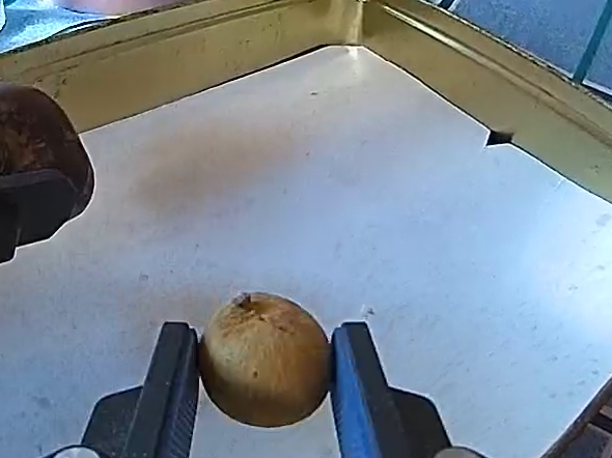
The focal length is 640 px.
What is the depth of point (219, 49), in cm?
26.0
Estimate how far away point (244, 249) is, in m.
0.199
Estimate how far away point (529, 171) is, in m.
0.224
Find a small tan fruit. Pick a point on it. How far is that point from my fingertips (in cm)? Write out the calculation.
Where the fingertips would meet: pixel (264, 353), depth ≈ 12.9 cm
Small tan fruit: pixel (263, 361), depth ≈ 10.8 cm
Forward = object depth - fingertip depth = 10.8 - 12.9 = -2.1 cm
Right of the fingertips ≈ 0.0 cm
Down from the fingertips ≈ -0.5 cm
Distance = √(forward² + right² + down²) = √((-2.1)² + 0.0² + (-0.5)²) = 2.2 cm
